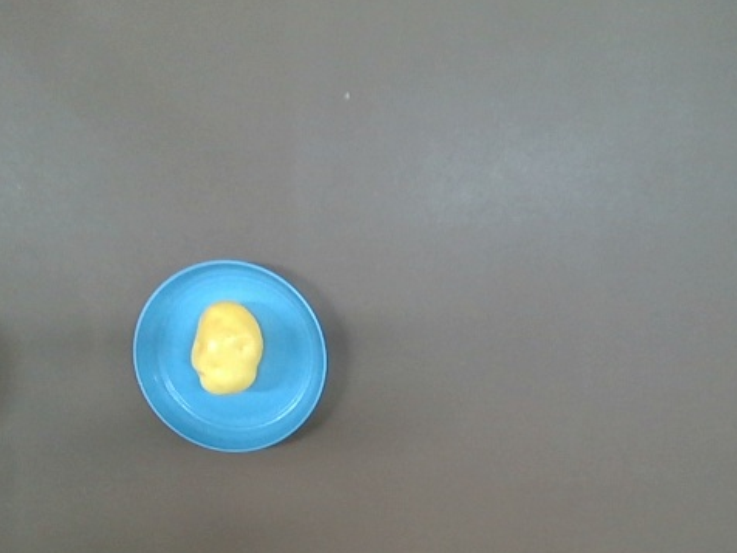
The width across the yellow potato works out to 2.5 inches.
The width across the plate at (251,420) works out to 7.8 inches.
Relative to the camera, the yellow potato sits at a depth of 22.4 inches.
